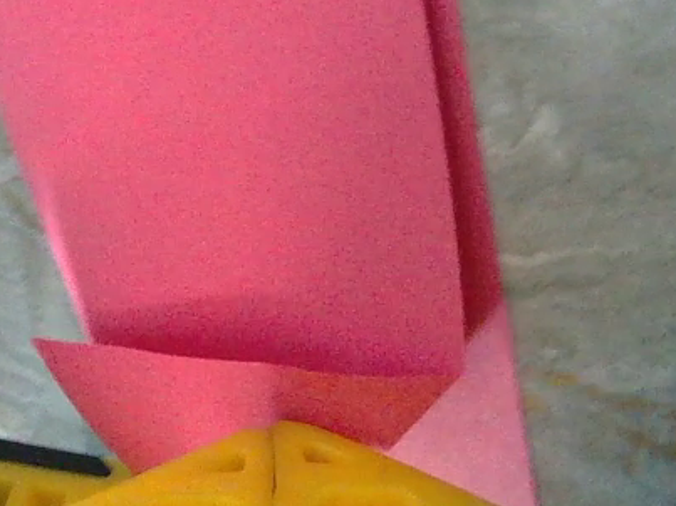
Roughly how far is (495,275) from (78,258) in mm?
78

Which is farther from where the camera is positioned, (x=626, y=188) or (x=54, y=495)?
(x=54, y=495)

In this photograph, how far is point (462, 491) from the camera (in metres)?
0.074

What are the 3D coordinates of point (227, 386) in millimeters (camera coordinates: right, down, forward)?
(-16, 19, 95)

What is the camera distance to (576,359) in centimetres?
7.1

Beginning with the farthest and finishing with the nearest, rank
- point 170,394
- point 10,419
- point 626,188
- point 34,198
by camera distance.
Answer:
1. point 10,419
2. point 34,198
3. point 170,394
4. point 626,188

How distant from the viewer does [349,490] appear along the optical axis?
0.074m

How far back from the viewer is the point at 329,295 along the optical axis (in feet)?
0.261

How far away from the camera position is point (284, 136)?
73 mm

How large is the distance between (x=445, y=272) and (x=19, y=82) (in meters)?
0.080

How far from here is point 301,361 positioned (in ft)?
0.289

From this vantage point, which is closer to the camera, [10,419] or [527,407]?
[527,407]

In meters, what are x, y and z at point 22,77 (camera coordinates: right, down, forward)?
(-0.053, -0.029, 0.103)

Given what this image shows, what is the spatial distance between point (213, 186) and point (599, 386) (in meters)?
0.050

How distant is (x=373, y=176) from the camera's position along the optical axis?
2.69 inches

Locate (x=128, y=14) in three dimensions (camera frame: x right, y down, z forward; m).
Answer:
(-0.027, -0.031, 0.080)

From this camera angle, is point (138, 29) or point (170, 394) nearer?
point (138, 29)

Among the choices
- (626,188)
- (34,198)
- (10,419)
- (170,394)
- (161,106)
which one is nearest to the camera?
(626,188)

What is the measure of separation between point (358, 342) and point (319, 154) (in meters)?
0.024

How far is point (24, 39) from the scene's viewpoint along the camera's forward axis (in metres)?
0.098

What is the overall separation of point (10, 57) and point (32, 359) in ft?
0.312

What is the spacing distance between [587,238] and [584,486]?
30 millimetres

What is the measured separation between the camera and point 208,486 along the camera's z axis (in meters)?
0.073
